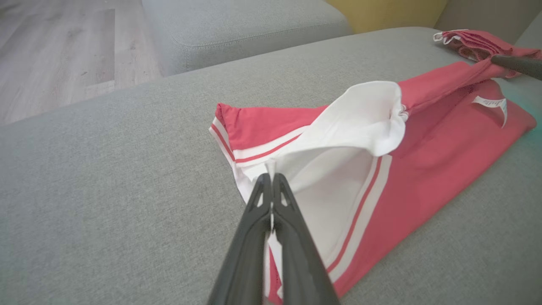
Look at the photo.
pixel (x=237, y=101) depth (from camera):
26.9 cm
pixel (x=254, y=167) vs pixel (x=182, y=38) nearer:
Pixel (x=254, y=167)
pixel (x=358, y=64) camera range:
33.8 cm
